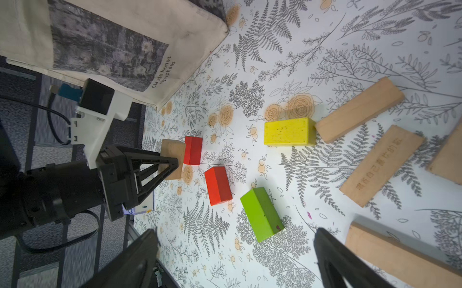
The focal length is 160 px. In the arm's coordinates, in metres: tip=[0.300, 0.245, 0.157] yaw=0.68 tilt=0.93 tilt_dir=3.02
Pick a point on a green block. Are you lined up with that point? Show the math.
Green block: pixel (265, 221)
Where the gripper would land if lowered vertically: (315, 203)
Offset right in the picture ~ -0.054 m
Offset up in the picture ~ -0.023 m
Picture right, in the arm's axes = (cos(yaw), sin(yaw)) = (cos(0.68), sin(0.68)) = (0.778, 0.629)
Picture up, in the arm's axes = (-sin(yaw), cos(yaw)) = (-0.629, 0.778)
Move = offset right * picture right + offset up * picture up = -0.054 * (0.778, 0.629) + (-0.023) * (-0.629, 0.778) = (-0.028, -0.052) m
New position = tip + move = (0.300, 0.245) + (-0.028, -0.052) = (0.272, 0.193) m
Distance to move = sqrt((-0.028)**2 + (-0.052)**2) = 0.059 m
Lined up (within 0.02 m)? 0.059 >= 0.02, so no
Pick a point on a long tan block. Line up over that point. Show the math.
Long tan block: pixel (382, 95)
Where the gripper would land if lowered vertically: (315, 203)
Offset right in the picture ~ 0.073 m
Offset up in the picture ~ 0.106 m
Picture right, in the arm's axes = (cos(yaw), sin(yaw)) = (cos(0.68), sin(0.68)) = (0.778, 0.629)
Picture up, in the arm's axes = (-sin(yaw), cos(yaw)) = (-0.629, 0.778)
Move = offset right * picture right + offset up * picture up = 0.073 * (0.778, 0.629) + 0.106 * (-0.629, 0.778) = (-0.010, 0.128) m
New position = tip + move = (0.300, 0.245) + (-0.010, 0.128) = (0.290, 0.373) m
Distance to move = sqrt((-0.010)**2 + 0.128**2) = 0.128 m
Already lined up (within 0.02 m)? 0.128 >= 0.02, so no
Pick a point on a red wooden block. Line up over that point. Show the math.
Red wooden block: pixel (217, 182)
Where the gripper would land if lowered vertically: (315, 203)
Offset right in the picture ~ -0.153 m
Offset up in the picture ~ 0.018 m
Picture right, in the arm's axes = (cos(yaw), sin(yaw)) = (cos(0.68), sin(0.68)) = (0.778, 0.629)
Picture up, in the arm's axes = (-sin(yaw), cos(yaw)) = (-0.629, 0.778)
Move = offset right * picture right + offset up * picture up = -0.153 * (0.778, 0.629) + 0.018 * (-0.629, 0.778) = (-0.130, -0.082) m
New position = tip + move = (0.300, 0.245) + (-0.130, -0.082) = (0.170, 0.163) m
Distance to move = sqrt((-0.130)**2 + (-0.082)**2) = 0.154 m
Already lined up (within 0.02 m)? 0.154 >= 0.02, so no
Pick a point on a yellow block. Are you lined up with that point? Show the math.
Yellow block: pixel (294, 132)
Where the gripper would land if lowered vertically: (315, 203)
Offset right in the picture ~ -0.009 m
Offset up in the picture ~ 0.081 m
Picture right, in the arm's axes = (cos(yaw), sin(yaw)) = (cos(0.68), sin(0.68)) = (0.778, 0.629)
Picture up, in the arm's axes = (-sin(yaw), cos(yaw)) = (-0.629, 0.778)
Move = offset right * picture right + offset up * picture up = -0.009 * (0.778, 0.629) + 0.081 * (-0.629, 0.778) = (-0.058, 0.057) m
New position = tip + move = (0.300, 0.245) + (-0.058, 0.057) = (0.242, 0.302) m
Distance to move = sqrt((-0.058)**2 + 0.057**2) = 0.081 m
Lined up (within 0.02 m)? 0.081 >= 0.02, so no
